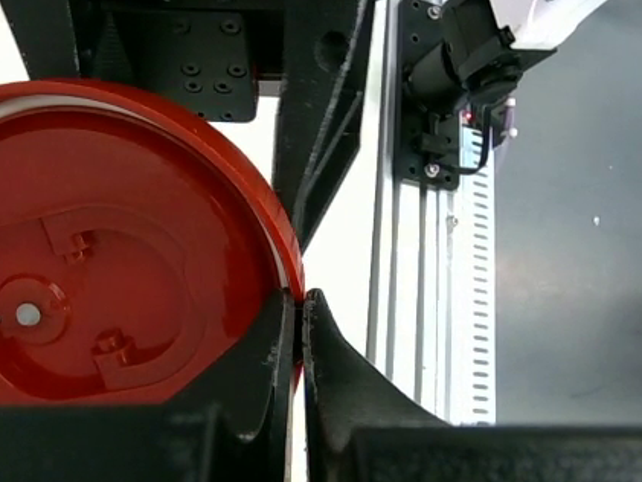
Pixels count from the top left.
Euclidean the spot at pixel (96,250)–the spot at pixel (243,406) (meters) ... 0.091
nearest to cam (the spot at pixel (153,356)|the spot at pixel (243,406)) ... spot at pixel (243,406)
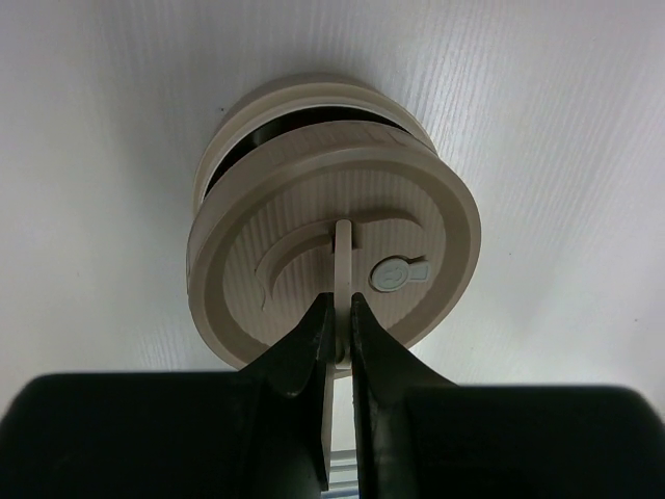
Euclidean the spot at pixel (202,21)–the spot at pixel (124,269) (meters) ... 0.142
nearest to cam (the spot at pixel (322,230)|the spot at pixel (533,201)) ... spot at pixel (322,230)
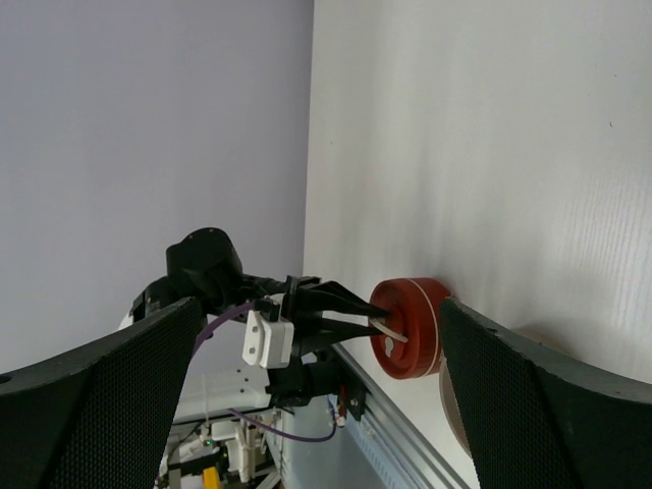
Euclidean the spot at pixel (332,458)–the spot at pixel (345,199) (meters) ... 0.535
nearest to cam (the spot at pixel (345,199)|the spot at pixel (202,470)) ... spot at pixel (345,199)
